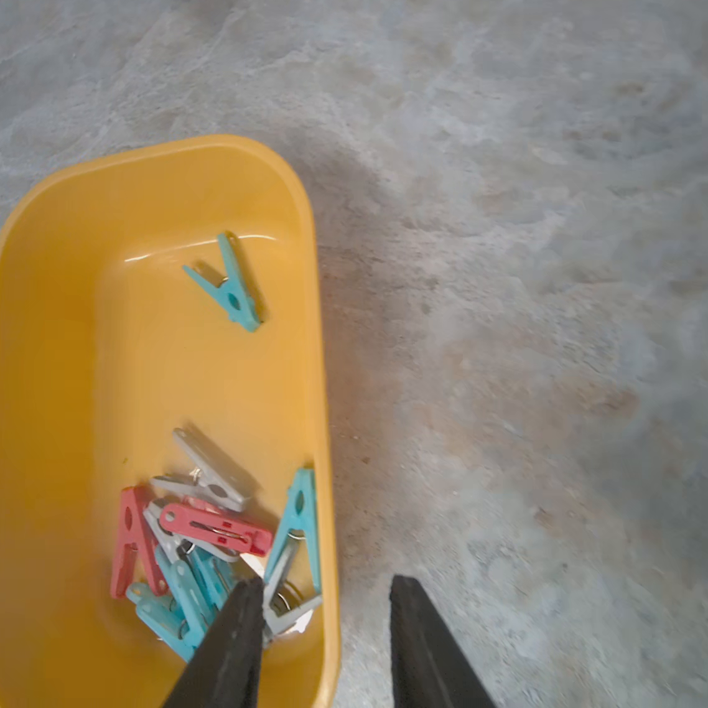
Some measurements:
To get the red peg at (229,532) out of the picture by the longest sideways route, do I slide it left or right? Format: JSON
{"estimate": "right"}
If this photo were rotated 180 degrees, which side would the red peg at (229,532) be on, left or right? Format: JSON
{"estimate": "right"}
In a y-up frame laid over the photo, is the y component of the offset vector from the red peg at (229,532) toward the teal clothespin at (229,294) positive or negative? Format: JSON
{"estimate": "positive"}
